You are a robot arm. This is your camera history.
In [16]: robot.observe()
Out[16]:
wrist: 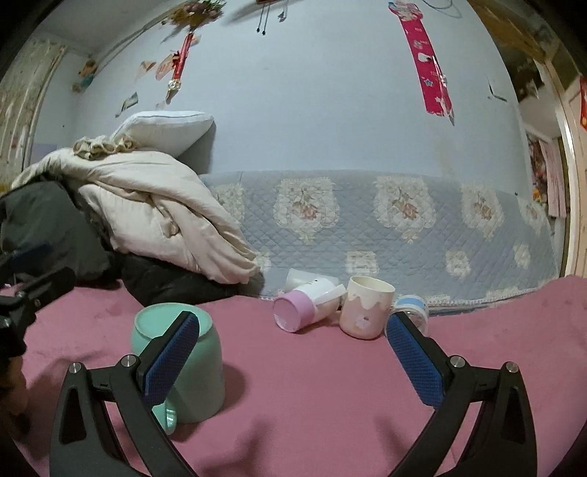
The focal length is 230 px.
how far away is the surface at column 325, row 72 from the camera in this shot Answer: Roughly 66.9 centimetres
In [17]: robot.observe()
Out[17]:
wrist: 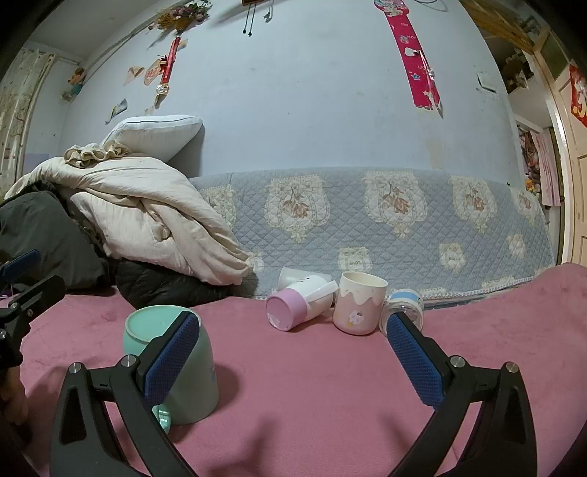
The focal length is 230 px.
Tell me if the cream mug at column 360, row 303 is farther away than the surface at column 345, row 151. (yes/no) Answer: No
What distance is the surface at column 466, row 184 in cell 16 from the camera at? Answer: Roughly 54.9 centimetres
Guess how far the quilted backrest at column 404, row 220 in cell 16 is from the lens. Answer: Roughly 57.8 centimetres
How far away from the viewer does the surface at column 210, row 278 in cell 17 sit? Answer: Roughly 45.7 centimetres
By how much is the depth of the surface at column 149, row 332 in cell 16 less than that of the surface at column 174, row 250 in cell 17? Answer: 27.7 centimetres
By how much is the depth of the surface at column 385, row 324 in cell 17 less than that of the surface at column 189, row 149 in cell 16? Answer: 47.0 centimetres
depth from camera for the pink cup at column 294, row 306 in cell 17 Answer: Roughly 33.9 centimetres
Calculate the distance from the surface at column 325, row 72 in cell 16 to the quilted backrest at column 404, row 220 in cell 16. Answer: Roughly 63.4 centimetres
